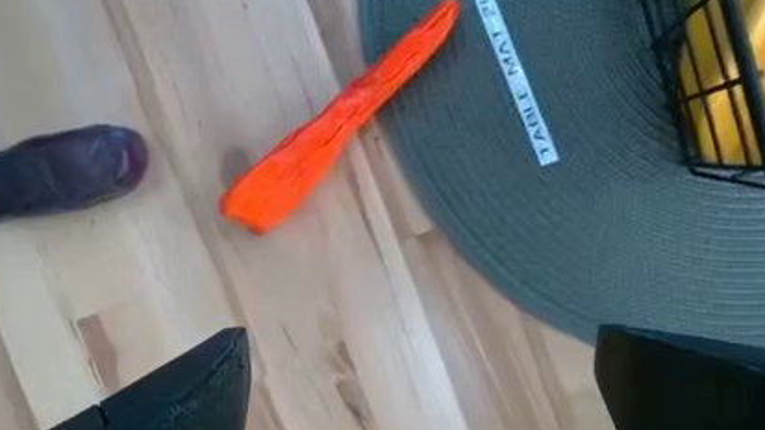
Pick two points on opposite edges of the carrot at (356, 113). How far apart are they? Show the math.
Actual size ≈ 13.6 cm
Opposite edges: (239, 219), (452, 27)
Apparent size = √((452 − 239)² + (219 − 27)²) = 287 px
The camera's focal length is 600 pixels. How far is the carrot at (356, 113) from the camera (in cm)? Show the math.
Depth = focal length × actual size / apparent size = 600 × 13.6 / 287 = 28.4 cm
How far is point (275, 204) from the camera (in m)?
0.284
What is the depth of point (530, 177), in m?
0.301
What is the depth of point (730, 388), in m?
0.072
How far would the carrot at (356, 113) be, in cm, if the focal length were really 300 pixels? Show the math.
Depth = focal length × actual size / apparent size = 300 × 13.6 / 287 = 14.2 cm
